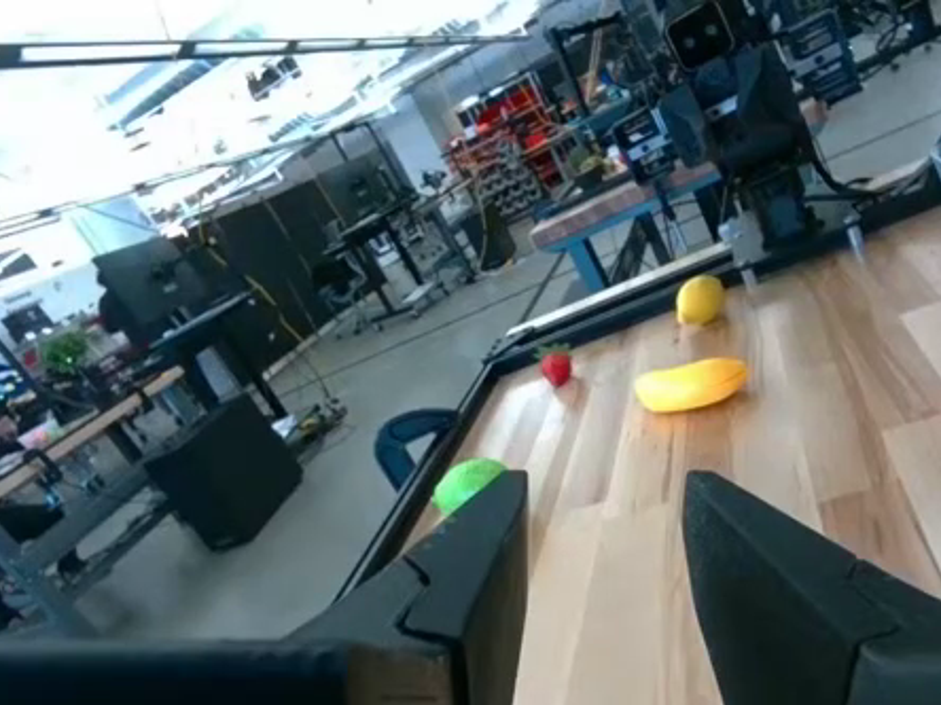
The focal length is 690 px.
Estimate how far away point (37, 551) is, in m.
3.084
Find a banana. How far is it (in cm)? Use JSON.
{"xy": [685, 388], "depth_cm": 51.2}
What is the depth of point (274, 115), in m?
5.114
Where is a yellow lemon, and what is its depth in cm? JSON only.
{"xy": [704, 293], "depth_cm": 65.6}
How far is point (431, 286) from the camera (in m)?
5.800
